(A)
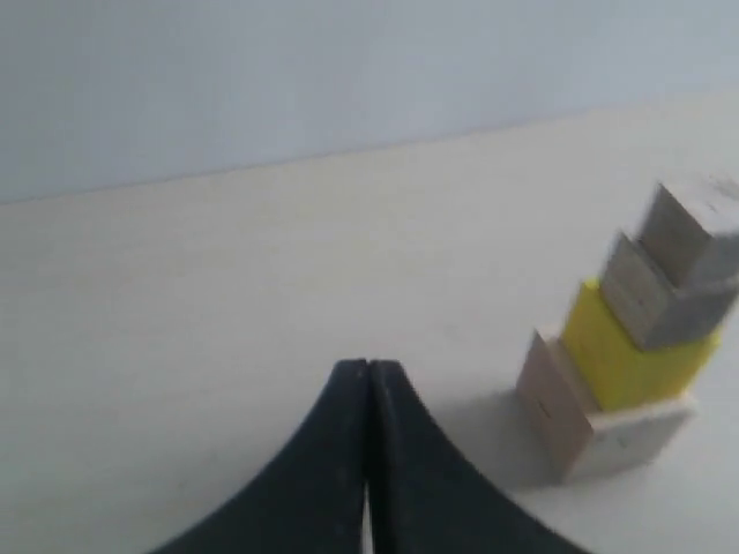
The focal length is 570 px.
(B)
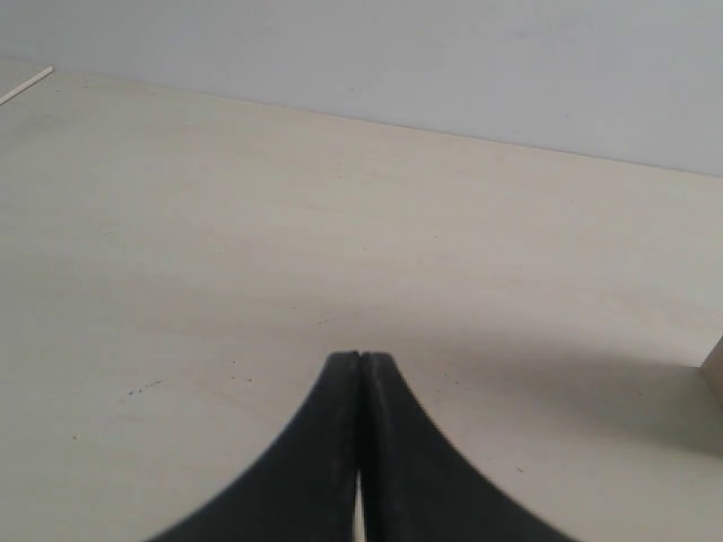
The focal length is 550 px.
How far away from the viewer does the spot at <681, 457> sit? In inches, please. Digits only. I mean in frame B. 13.1
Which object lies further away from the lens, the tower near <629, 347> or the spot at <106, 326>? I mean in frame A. spot at <106, 326>
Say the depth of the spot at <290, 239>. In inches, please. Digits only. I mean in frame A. 23.4
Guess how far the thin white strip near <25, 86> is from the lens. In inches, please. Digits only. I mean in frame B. 24.0
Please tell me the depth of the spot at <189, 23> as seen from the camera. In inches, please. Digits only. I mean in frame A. 21.0
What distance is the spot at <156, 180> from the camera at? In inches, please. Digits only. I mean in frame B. 19.5
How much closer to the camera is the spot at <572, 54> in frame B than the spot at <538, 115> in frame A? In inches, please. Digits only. 5.3
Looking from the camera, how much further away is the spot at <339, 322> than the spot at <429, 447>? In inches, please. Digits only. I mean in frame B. 11.9
